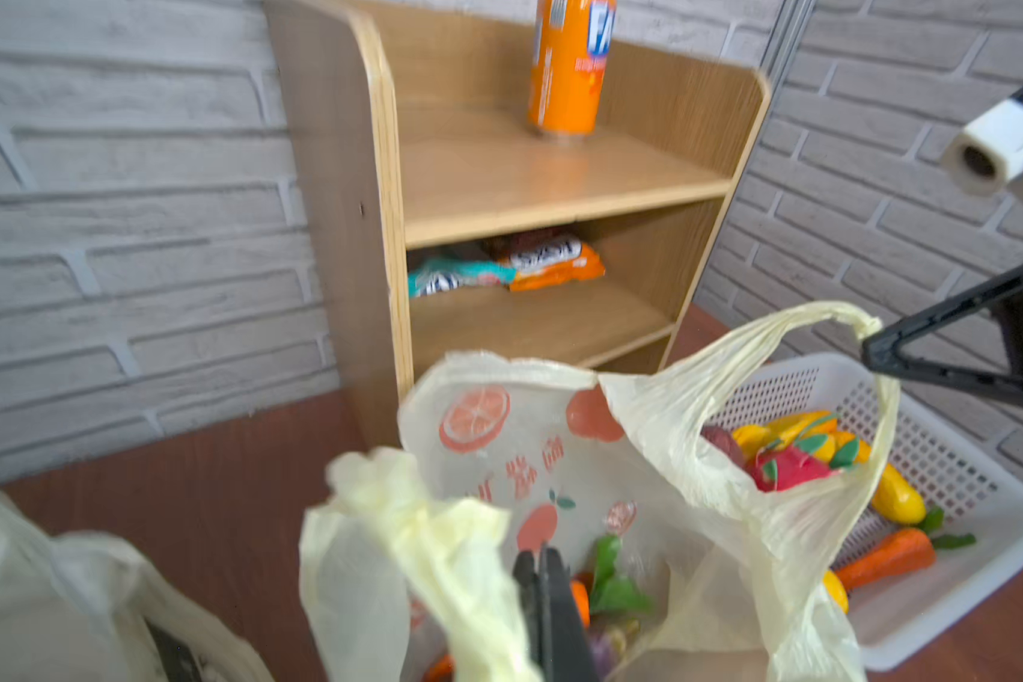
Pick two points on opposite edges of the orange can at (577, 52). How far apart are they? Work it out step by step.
Real span ≈ 6.2 cm
Edge pixels: (534, 46), (606, 56)
Span in the image = √((606 - 534)² + (56 - 46)²) = 73 px
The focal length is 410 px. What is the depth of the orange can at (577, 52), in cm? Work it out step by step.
Distance from the camera = focal length × real span / span in the image = 410 × 6.2 / 73 = 34.8 cm
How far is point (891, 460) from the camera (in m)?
0.53
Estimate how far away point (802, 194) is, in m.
0.69
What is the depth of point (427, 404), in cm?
23.5
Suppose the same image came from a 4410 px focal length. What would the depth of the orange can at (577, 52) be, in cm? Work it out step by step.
Distance from the camera = focal length × real span / span in the image = 4410 × 6.2 / 73 = 374.5 cm
